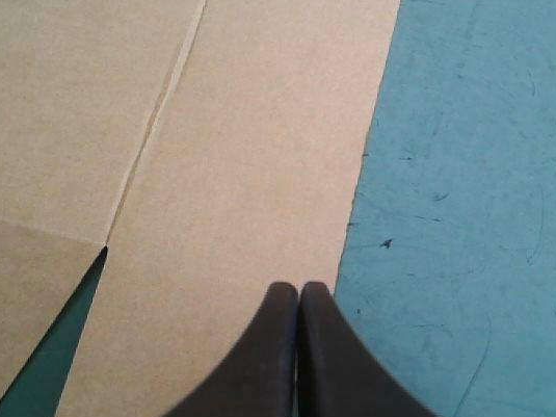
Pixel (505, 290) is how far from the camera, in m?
Pixel (505, 290) sits about 0.223 m away.
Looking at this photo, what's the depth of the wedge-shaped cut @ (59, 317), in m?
Around 0.228 m.
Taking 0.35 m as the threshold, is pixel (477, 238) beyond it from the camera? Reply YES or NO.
NO
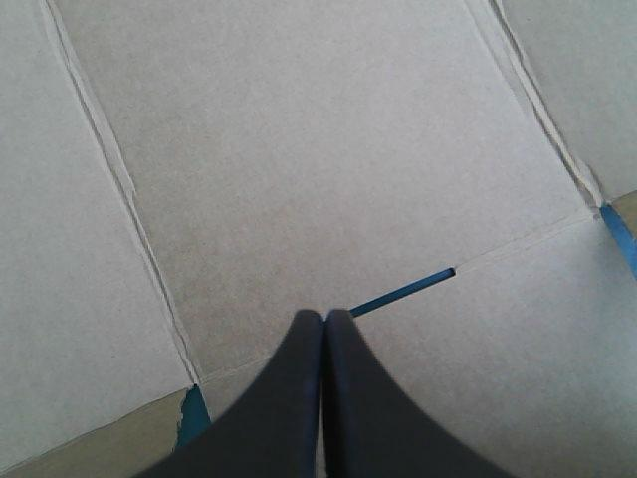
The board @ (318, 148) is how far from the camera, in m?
The board @ (318, 148) sits about 0.212 m away.
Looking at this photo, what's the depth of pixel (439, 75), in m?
Around 0.207 m.
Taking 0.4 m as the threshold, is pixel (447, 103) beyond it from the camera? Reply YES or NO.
NO
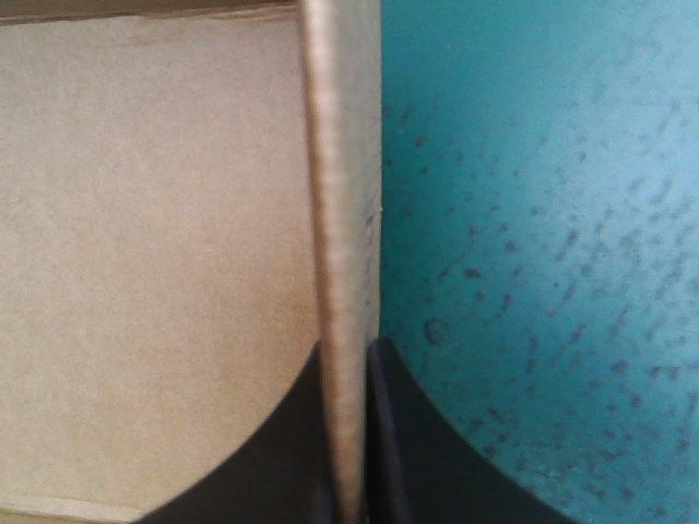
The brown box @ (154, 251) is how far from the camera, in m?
The brown box @ (154, 251) sits about 0.170 m away.
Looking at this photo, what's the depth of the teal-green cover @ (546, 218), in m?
Around 0.171 m.
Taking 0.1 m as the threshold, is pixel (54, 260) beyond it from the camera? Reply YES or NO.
YES
